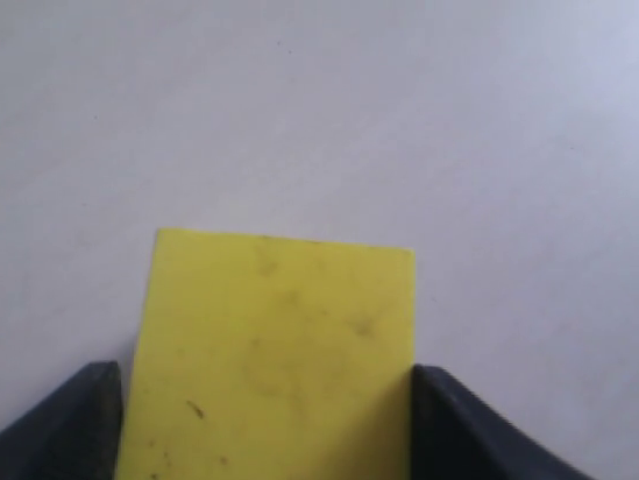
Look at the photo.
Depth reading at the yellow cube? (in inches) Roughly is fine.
~4 inches.
